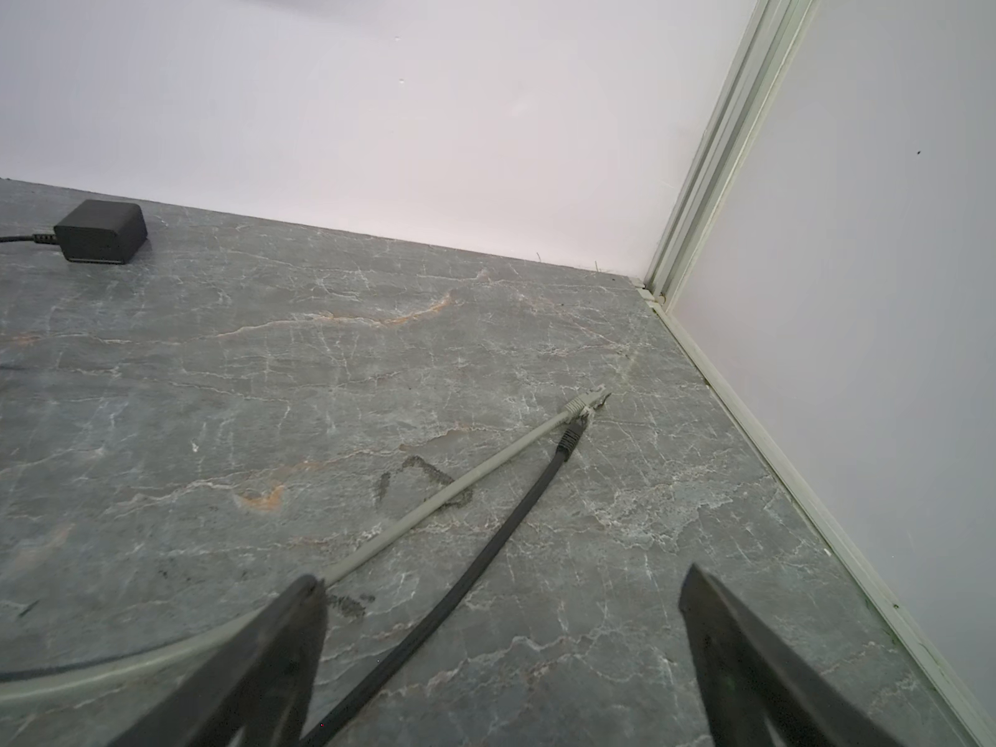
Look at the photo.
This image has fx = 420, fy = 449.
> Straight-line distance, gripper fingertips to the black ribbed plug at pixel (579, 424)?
17.9 cm
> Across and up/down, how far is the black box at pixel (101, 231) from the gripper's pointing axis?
27.9 cm left; 2.9 cm up
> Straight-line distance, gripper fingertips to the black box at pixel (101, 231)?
37.0 cm
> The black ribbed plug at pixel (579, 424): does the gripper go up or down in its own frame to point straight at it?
down
